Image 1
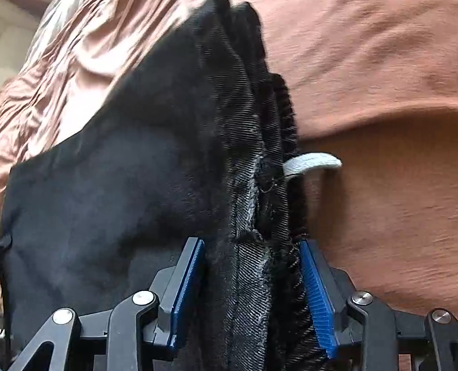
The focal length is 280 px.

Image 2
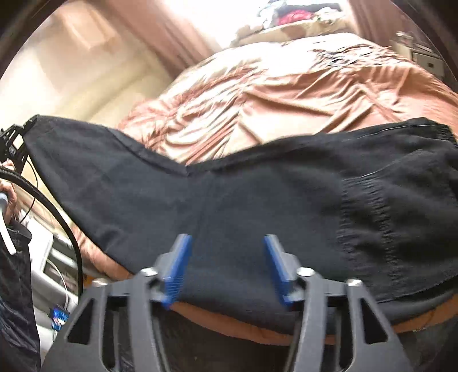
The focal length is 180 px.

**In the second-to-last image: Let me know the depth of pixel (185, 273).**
9.5 cm

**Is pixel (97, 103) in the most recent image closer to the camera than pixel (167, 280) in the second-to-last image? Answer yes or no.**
no

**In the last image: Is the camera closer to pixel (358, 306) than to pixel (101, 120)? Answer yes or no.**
yes

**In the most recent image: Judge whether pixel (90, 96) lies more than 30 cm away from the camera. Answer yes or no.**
yes

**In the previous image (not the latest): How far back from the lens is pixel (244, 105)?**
12.3 cm

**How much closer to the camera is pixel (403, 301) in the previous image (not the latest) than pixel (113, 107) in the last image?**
80.7 cm

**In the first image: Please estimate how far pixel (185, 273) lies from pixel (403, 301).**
11.1 cm

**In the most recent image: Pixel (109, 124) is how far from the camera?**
89.7 cm

